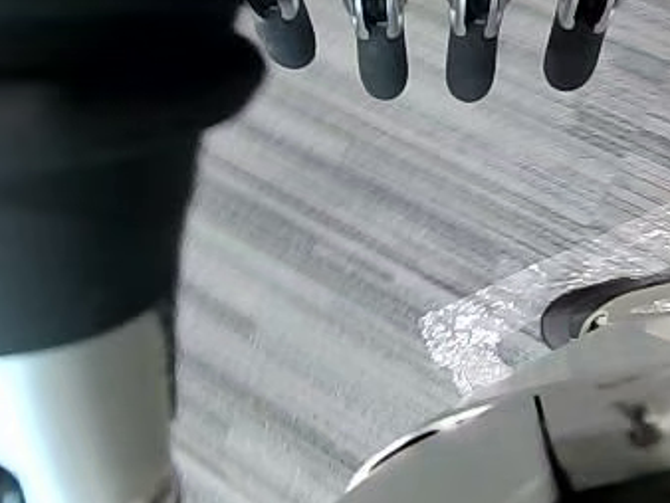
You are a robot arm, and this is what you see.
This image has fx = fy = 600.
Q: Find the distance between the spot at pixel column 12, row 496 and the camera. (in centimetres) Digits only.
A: 11.5
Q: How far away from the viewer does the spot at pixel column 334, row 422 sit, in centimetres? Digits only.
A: 66.6
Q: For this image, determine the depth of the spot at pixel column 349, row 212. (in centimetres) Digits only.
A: 66.5
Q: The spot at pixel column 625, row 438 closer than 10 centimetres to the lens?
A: No
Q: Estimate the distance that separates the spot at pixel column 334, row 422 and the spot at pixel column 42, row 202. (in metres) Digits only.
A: 0.610
